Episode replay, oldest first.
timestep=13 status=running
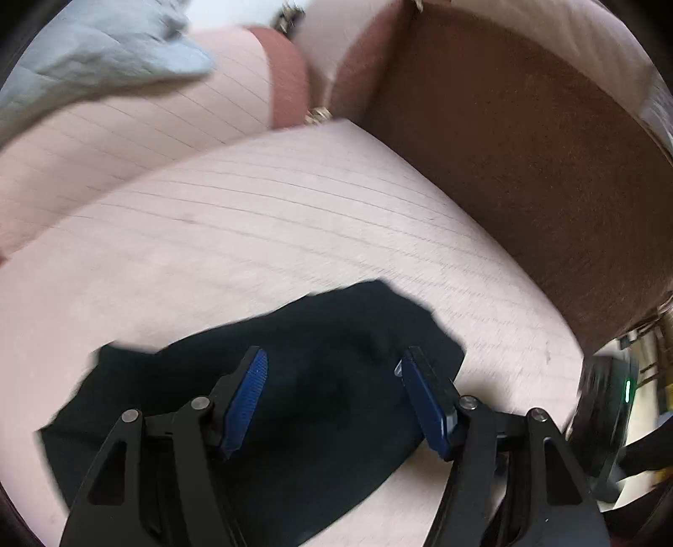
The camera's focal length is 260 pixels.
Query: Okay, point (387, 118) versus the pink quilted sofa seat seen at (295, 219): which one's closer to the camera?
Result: pink quilted sofa seat seen at (295, 219)
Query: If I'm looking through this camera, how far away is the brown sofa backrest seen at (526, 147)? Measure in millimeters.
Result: 284
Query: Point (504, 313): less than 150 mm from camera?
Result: No
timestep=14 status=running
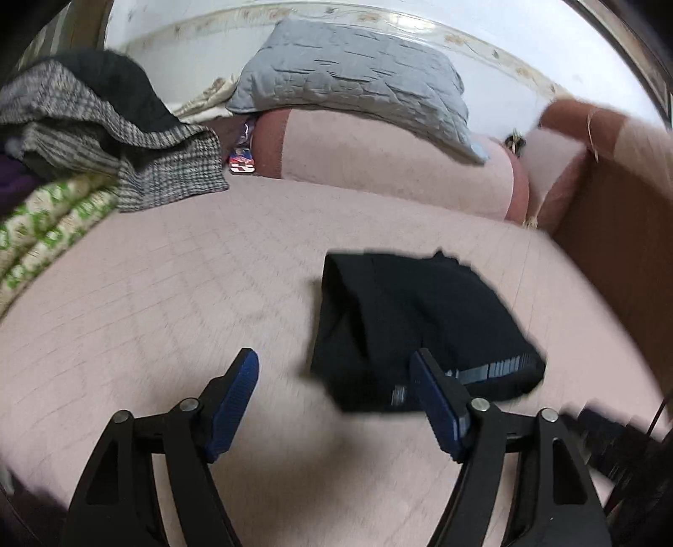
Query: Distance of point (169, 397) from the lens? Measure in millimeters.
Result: 149
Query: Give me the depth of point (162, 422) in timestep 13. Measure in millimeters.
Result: 63
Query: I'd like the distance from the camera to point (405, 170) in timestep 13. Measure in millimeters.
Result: 433
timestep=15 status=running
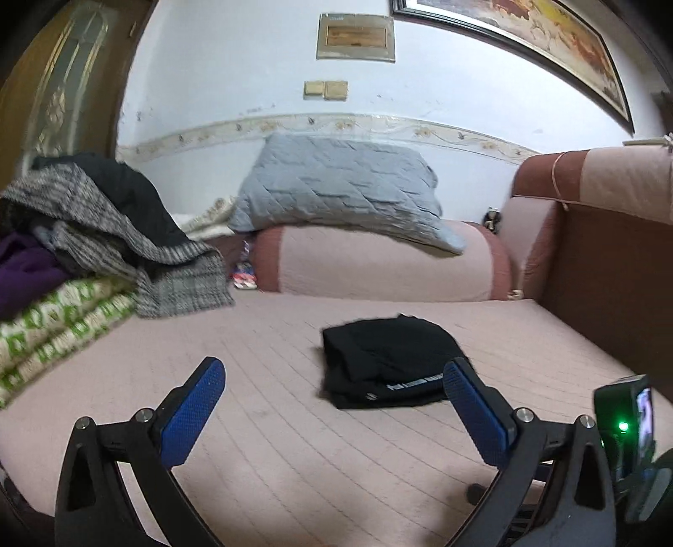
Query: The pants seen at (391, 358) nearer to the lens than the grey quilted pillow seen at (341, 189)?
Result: Yes
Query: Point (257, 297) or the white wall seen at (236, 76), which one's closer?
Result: point (257, 297)
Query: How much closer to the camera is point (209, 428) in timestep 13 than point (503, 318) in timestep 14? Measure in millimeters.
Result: 132
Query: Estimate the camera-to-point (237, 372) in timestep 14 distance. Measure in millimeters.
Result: 91
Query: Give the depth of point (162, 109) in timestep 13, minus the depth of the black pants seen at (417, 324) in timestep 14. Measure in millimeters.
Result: 94
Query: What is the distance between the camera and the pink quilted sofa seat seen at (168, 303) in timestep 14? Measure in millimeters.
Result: 222
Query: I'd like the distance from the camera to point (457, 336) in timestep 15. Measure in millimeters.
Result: 470
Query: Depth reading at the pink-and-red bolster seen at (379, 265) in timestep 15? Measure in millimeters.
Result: 686
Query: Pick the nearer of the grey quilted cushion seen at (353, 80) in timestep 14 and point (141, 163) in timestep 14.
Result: point (141, 163) in timestep 14
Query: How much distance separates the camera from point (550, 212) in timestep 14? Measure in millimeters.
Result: 580
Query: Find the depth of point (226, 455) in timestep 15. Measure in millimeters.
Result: 199
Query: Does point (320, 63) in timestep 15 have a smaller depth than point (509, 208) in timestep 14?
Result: No
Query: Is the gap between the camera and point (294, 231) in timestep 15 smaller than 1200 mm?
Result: Yes
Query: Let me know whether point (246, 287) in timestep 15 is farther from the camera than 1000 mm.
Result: No
